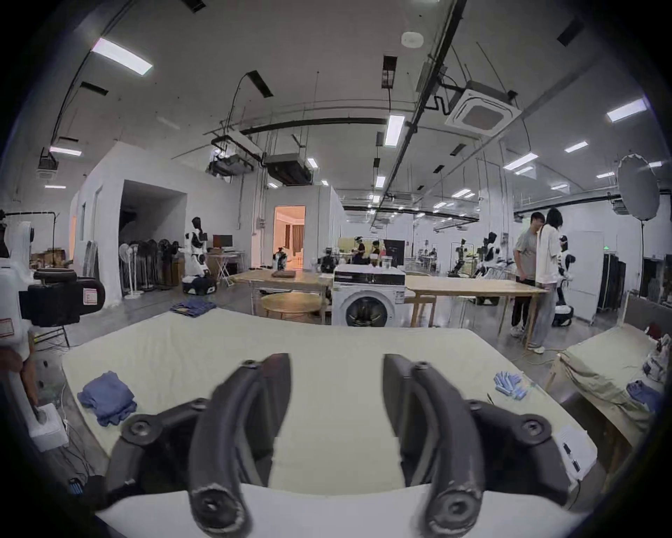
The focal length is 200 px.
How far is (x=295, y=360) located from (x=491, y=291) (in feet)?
5.578

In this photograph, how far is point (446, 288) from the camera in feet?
5.103

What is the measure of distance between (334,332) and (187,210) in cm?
511.9

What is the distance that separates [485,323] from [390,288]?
7.649 ft

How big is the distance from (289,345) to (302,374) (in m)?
0.239

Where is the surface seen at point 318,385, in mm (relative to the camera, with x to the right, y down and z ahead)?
(-59, 393, 598)

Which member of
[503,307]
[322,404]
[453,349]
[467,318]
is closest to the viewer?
[322,404]

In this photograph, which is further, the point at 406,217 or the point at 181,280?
the point at 406,217

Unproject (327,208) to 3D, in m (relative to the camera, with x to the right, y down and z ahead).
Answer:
(-0.299, -2.008, 6.398)

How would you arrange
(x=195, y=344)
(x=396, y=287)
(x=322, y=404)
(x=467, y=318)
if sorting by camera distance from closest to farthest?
(x=322, y=404) → (x=195, y=344) → (x=396, y=287) → (x=467, y=318)

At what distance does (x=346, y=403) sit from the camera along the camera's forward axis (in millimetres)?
514

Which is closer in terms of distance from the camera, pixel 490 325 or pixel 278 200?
pixel 490 325

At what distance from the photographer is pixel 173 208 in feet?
13.013

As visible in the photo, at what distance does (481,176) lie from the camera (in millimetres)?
5070

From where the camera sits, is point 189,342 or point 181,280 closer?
point 189,342

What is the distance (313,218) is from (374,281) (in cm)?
533.0

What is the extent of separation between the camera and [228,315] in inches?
45.64

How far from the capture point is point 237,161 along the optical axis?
4624mm

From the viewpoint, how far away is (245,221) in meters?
5.877

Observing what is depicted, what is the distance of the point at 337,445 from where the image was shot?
1.164 ft

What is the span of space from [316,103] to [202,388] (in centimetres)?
506.0

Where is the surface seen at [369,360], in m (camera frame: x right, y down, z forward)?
(0.139, 0.386, 0.777)

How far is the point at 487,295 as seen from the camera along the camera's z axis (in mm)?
1409
